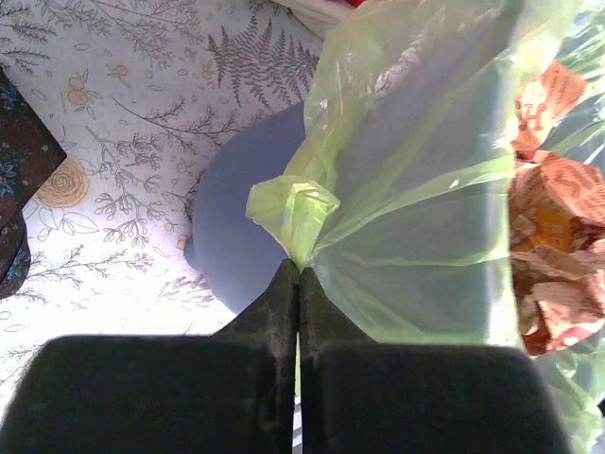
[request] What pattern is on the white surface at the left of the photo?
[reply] It has a printed pattern of ferns, leafy sprigs and flowers.
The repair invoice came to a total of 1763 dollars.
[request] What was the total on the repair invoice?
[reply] 1763 dollars
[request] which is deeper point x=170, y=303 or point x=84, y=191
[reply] point x=170, y=303
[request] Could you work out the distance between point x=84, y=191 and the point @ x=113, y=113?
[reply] 6.7 centimeters
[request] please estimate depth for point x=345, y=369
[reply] 3.4 centimeters
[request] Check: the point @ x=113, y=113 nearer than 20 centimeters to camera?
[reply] no
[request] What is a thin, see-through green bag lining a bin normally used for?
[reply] Holding trash
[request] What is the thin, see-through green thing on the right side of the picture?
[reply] A plastic bag
